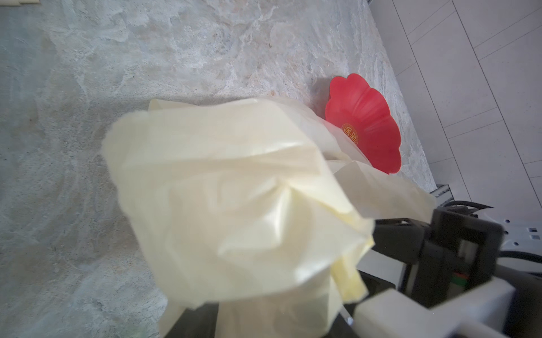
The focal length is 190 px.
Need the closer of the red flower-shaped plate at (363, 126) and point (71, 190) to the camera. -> point (71, 190)
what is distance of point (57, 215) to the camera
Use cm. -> ~21.2cm
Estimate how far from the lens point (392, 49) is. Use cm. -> ~71.8cm
